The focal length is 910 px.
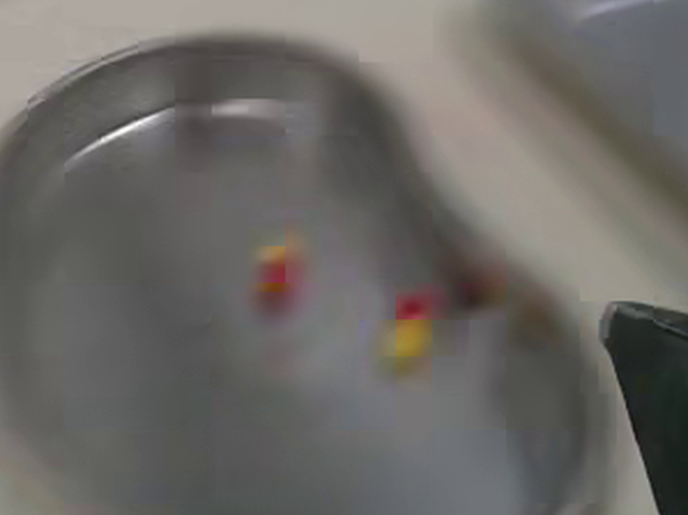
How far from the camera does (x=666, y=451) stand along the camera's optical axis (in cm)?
9.5

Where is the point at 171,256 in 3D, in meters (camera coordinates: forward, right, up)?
(0.226, -0.044, 0.000)

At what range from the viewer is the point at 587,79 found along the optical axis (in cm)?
25.9

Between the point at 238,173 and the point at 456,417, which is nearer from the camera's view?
the point at 456,417

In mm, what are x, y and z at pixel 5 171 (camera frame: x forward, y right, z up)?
(229, -89, 23)

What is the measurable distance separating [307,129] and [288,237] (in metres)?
0.04

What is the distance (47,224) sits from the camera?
0.23 meters

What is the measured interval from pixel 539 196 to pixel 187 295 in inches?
3.86

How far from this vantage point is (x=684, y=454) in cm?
9.2

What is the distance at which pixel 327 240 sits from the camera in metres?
0.23

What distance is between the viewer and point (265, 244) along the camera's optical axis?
23.1 centimetres

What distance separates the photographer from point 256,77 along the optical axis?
25.3 centimetres

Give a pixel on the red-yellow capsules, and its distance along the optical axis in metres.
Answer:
(274, 270), 0.223 metres

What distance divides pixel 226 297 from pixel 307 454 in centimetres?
4.8

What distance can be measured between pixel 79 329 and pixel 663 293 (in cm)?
13.7

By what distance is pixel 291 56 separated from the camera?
9.79 inches

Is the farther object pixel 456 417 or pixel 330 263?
pixel 330 263
